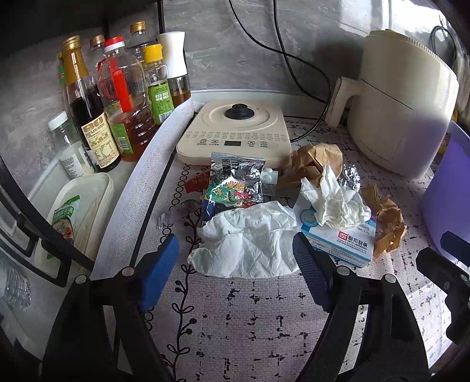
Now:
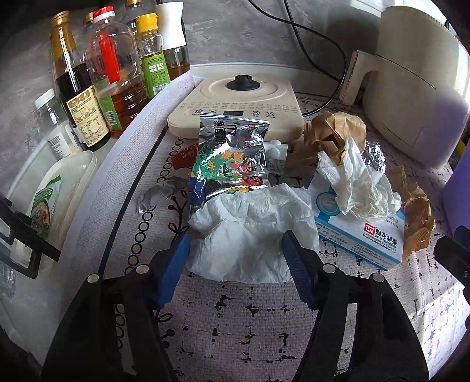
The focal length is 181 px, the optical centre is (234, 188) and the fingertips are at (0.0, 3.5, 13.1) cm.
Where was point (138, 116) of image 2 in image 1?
[149, 144]
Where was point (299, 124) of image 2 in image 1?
[287, 152]
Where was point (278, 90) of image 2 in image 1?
[270, 118]
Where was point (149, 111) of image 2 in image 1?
[158, 138]
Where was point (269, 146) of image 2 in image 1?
[263, 173]
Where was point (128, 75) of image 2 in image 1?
[138, 105]
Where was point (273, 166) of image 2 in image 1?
[266, 189]
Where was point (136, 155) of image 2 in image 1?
[150, 179]
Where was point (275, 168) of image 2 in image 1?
[268, 190]
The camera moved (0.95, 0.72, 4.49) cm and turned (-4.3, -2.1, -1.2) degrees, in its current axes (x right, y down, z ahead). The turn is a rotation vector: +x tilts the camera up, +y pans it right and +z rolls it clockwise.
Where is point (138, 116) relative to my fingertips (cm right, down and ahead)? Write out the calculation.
Match in image 1: (149, 144)
Lens distortion: too large to triangulate
Depth by eye ≈ 19.9 cm
Right of the camera ≈ -12.6 cm
Down from the camera ≈ -9.4 cm
From the fingertips = (right, down, depth) − fingertips = (-12.6, -9.4, 19.9) − (0.0, 3.5, 13.1) = (-12.6, -12.9, 6.8) cm
Between the fingers? no
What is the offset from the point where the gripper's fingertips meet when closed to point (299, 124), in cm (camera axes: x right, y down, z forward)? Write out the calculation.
Match in image 1: (287, 152)
Lens distortion: too large to triangulate
Depth by eye ≈ 18.7 cm
Right of the camera ≈ 7.3 cm
Down from the camera ≈ -7.2 cm
From the fingertips = (right, down, depth) − fingertips = (7.3, -7.2, 18.7) − (0.0, 3.5, 13.1) = (7.3, -10.7, 5.6) cm
Between the fingers? no
